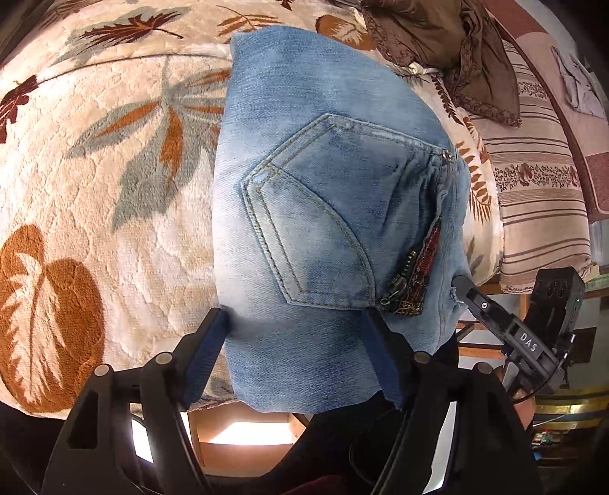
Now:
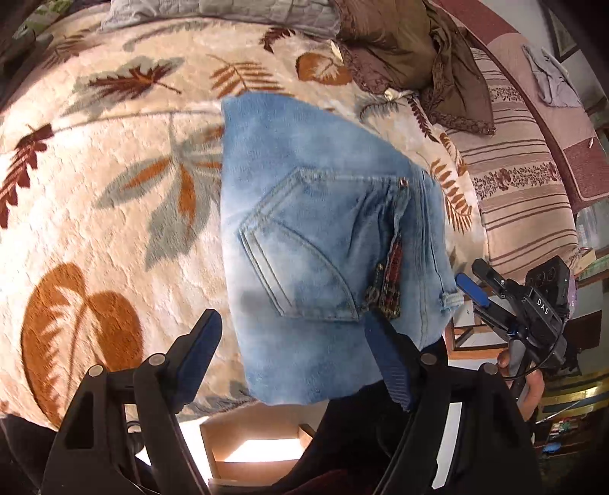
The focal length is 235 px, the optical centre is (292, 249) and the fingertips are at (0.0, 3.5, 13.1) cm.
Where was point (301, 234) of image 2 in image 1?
[324, 197]
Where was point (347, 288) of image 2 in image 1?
[372, 274]
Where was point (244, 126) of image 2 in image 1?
[260, 59]
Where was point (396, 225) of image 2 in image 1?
[439, 205]
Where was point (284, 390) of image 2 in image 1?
[282, 394]
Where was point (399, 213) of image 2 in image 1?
[444, 191]
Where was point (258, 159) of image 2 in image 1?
[275, 97]
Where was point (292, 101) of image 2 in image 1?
[322, 38]
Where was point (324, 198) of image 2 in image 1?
[356, 156]
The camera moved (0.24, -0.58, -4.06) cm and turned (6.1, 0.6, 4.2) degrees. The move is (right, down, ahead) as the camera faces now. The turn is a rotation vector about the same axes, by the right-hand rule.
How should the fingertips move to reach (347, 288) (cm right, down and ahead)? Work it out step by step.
Same point in image 1: (372, 274)
Lens distortion: small
With the camera's turn undone = (372, 274) rotated by (-6.1, -0.6, -4.2) degrees = (373, 294)
Shift in x = 373 − 347 = 26 px
Pixels from centre = 373 − 292 = 81 px
Depth = (focal length × move right − pixels from centre × move ahead) ÷ shift = (235 × 0.24 − 81 × (-4.06)) ÷ 26 = (56.4 − (-328.86)) ÷ 26 = 385.26 ÷ 26 = 14.8 cm
Right of the camera ≈ 3.6 cm
Down from the camera ≈ 2.6 cm
From the fingertips = (right, down, depth) − fingertips = (3.6, 2.6, 14.8) − (0.0, 3.5, 13.1) = (3.6, -0.9, 1.7) cm
Between the fingers? no
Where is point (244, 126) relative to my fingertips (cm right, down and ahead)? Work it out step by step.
Same point in image 1: (260, 59)
Lens distortion: too large to triangulate
Depth ≈ 16.4 cm
Right of the camera ≈ -3.7 cm
Down from the camera ≈ -9.6 cm
From the fingertips = (right, down, depth) − fingertips = (-3.7, -9.6, 16.4) − (0.0, 3.5, 13.1) = (-3.7, -13.1, 3.3) cm
Between the fingers? no
